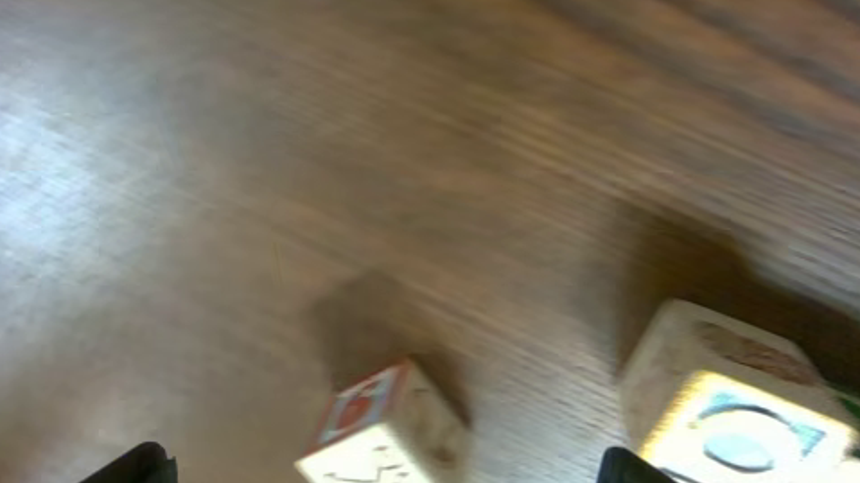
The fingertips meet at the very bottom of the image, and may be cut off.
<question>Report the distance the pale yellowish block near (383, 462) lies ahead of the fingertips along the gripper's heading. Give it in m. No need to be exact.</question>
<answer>Roughly 0.03 m.</answer>
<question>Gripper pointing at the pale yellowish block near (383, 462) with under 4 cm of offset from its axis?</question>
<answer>Yes</answer>
